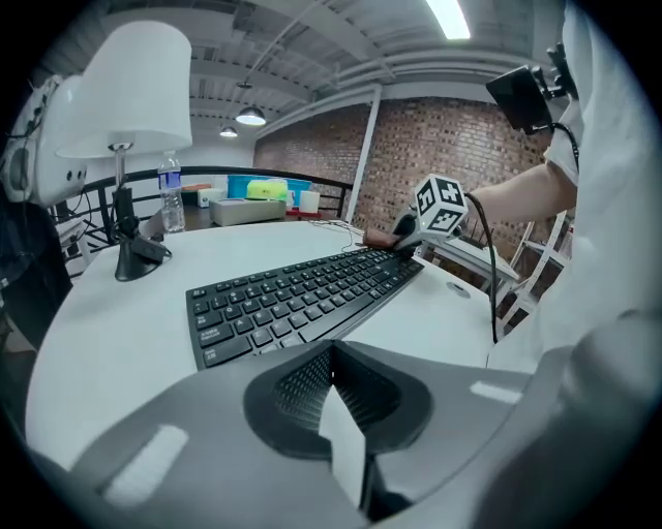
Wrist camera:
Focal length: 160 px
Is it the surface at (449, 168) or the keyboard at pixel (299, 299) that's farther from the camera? surface at (449, 168)
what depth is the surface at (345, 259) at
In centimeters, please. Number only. 28.5
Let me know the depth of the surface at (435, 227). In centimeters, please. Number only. 24.5
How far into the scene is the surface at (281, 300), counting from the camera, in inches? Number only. 6.5
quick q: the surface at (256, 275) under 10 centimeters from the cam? no
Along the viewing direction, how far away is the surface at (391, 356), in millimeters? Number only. 78
